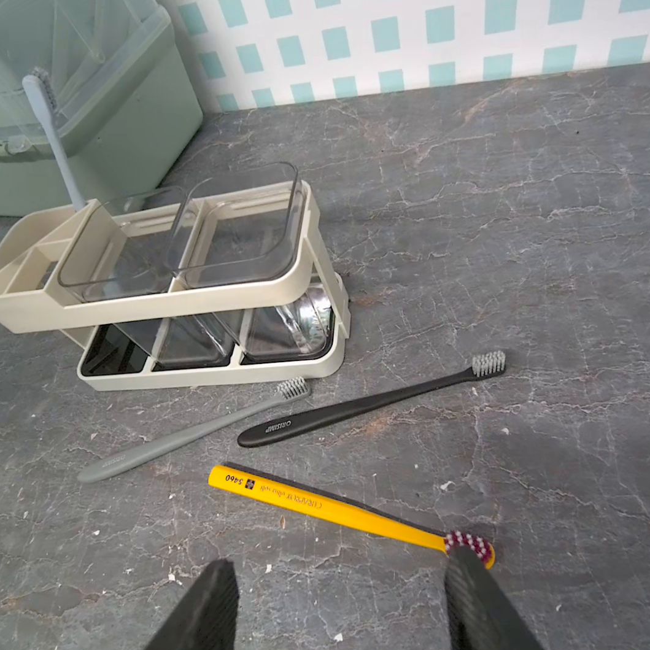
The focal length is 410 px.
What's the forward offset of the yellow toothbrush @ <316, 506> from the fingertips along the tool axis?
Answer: Around 12.4 cm.
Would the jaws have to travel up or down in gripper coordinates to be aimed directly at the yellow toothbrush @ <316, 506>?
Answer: Down.
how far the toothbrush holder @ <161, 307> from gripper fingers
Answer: Around 20.3 cm.
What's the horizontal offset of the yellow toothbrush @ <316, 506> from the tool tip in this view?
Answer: Left: 1.2 cm.
